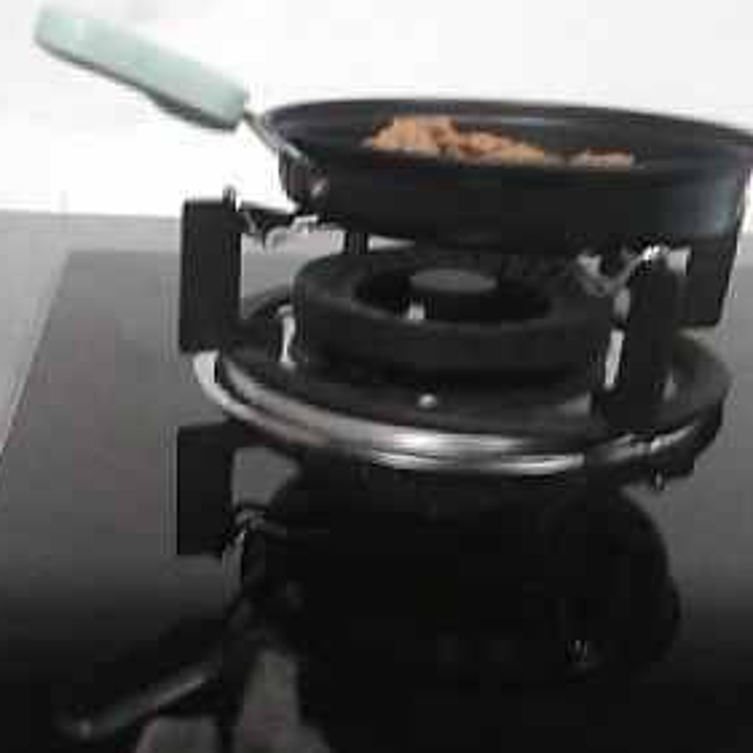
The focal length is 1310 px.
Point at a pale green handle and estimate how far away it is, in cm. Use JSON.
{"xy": [194, 92], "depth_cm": 37.8}
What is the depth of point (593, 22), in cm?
67.9
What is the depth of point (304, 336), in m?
0.434
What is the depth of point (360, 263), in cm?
44.7
